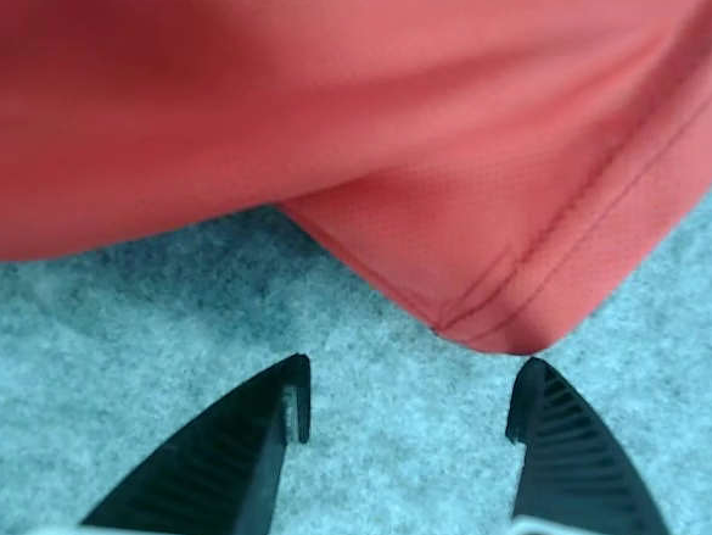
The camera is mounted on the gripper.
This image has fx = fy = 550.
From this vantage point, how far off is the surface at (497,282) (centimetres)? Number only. 12
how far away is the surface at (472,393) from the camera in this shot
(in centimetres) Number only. 14
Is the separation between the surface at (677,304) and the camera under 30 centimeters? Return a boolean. true
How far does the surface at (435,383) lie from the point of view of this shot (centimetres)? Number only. 14
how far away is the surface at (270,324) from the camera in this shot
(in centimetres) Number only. 13
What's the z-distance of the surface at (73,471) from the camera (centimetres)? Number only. 13
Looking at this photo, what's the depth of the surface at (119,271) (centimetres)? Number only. 13
